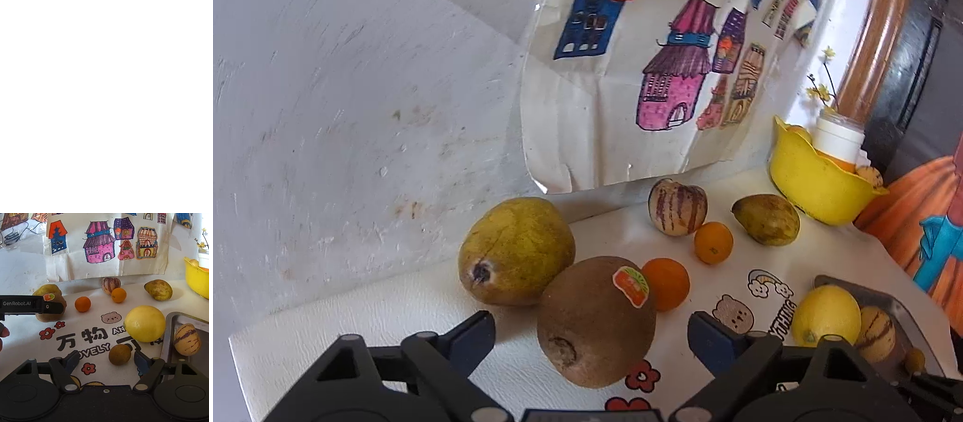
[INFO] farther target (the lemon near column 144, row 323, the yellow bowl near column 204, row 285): the yellow bowl
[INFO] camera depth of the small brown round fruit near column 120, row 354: 14 cm
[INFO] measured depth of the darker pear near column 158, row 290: 25 cm
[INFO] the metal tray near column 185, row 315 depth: 21 cm
